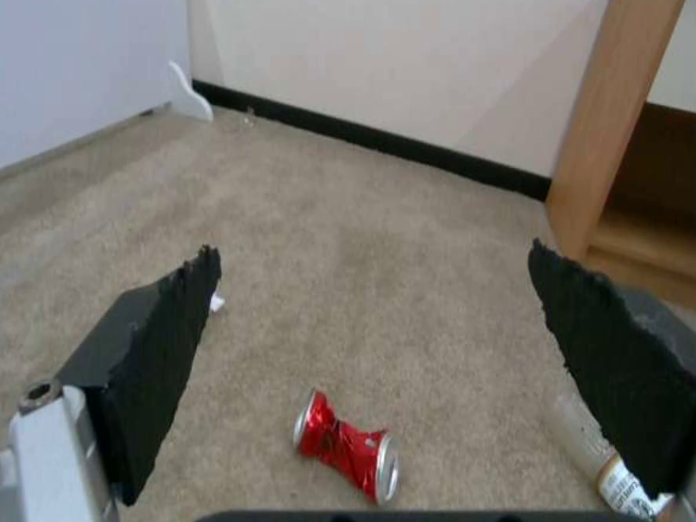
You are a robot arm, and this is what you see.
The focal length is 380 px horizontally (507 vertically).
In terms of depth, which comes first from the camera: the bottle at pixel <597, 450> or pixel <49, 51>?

the bottle at pixel <597, 450>

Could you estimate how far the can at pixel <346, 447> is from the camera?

around 16.0 inches

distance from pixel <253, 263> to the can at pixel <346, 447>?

around 14.0 inches

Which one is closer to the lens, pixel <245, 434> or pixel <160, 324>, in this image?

pixel <160, 324>

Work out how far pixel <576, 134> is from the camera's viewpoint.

around 36.9 inches

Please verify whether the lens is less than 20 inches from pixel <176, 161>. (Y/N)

N

